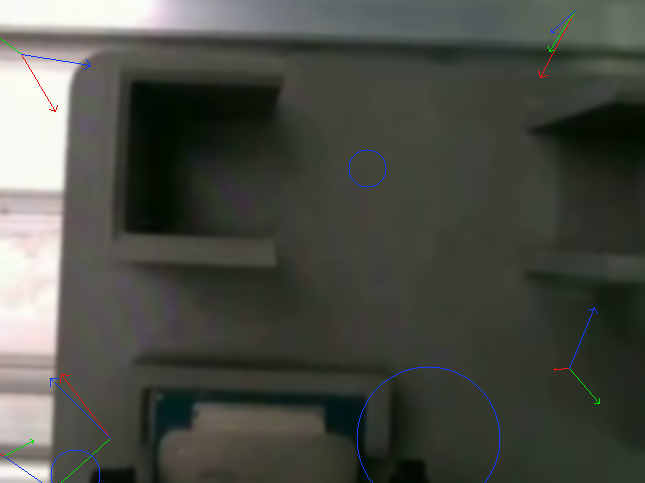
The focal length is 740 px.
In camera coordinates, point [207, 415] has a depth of six inches.
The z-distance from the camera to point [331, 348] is seven inches.
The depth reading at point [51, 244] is seven inches.
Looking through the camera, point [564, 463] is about seven inches away.
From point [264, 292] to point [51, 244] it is two inches.
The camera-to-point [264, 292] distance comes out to seven inches.
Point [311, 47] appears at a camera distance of seven inches.
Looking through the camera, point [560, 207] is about seven inches away.
